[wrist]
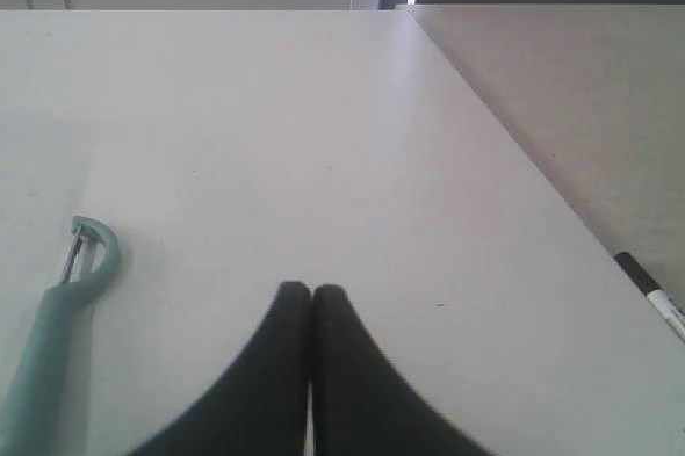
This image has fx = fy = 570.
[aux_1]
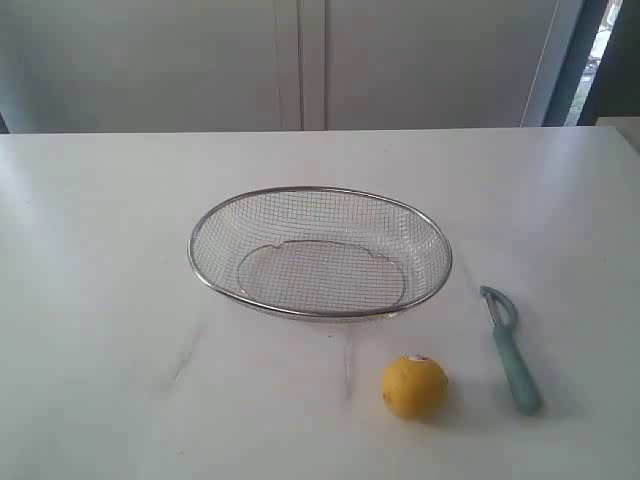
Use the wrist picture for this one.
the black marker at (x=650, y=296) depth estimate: 32 cm.
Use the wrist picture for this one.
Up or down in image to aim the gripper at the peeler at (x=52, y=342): Down.
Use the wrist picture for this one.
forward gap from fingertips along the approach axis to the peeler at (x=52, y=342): 13 cm.
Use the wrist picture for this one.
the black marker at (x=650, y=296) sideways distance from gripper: Right 19 cm.
